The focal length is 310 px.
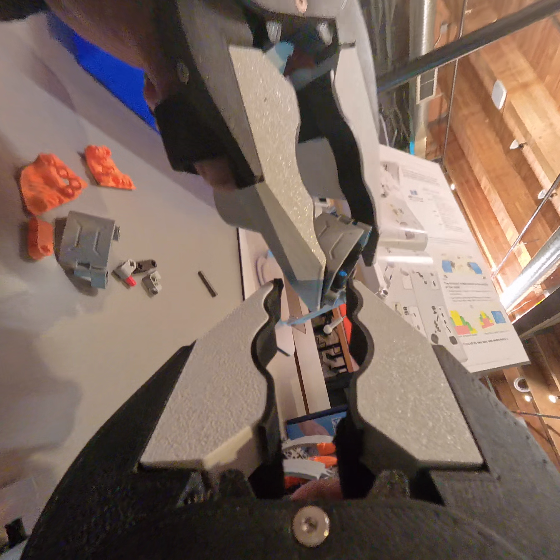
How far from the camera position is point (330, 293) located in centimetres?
14.8

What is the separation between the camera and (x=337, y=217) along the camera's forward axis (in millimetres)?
164

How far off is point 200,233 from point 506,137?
18.886ft

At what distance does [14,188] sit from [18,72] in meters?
0.09

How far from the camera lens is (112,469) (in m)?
0.06

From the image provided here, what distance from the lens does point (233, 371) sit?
83 millimetres

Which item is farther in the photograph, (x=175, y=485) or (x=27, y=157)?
(x=27, y=157)

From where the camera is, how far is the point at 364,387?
7.4cm

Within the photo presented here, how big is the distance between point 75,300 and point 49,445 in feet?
0.27

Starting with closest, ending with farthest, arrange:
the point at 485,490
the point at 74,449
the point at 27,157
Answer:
the point at 485,490 → the point at 74,449 → the point at 27,157

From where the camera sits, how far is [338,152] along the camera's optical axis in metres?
0.16

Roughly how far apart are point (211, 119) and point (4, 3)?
0.391ft

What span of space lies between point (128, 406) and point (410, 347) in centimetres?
7.6

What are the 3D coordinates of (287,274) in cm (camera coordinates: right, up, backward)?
(0.5, 0.2, -14.1)

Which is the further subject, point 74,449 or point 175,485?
point 74,449

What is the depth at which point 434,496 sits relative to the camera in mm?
54

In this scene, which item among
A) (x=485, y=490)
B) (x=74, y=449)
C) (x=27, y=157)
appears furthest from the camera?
(x=27, y=157)

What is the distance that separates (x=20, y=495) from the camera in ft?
0.45

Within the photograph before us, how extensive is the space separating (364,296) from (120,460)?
0.09 m

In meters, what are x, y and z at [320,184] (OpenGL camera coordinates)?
(0.025, 0.053, -0.181)

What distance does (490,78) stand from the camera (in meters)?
3.90

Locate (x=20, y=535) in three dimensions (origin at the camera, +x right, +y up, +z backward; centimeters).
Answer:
(-10.0, -10.1, -12.3)
